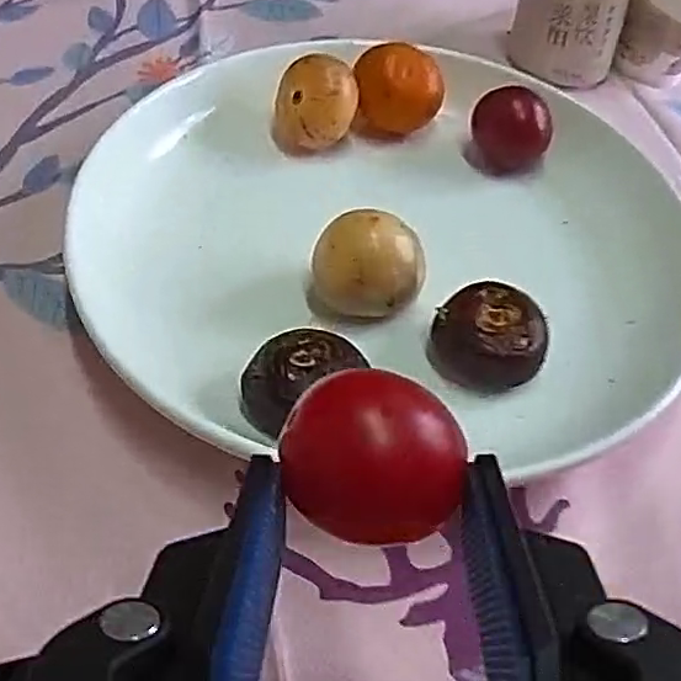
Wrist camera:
Hauling the red fruit at pixel (370,451) over to the dark brown fruit at pixel (487,340), which side of the red fruit at pixel (370,451) is the trailing side, right or left?

left

Subtracting the camera distance of the red fruit at pixel (370,451) from that of the dark brown fruit at pixel (487,340), is the result positive or negative?

positive

If the red fruit at pixel (370,451) were turned to face toward the dark brown fruit at pixel (487,340), which way would it face in the image, left or right?

right

Sorting objects by depth in ascending order, with depth measured from the camera, which comes first, the red fruit at pixel (370,451) or the dark brown fruit at pixel (487,340)?

the red fruit

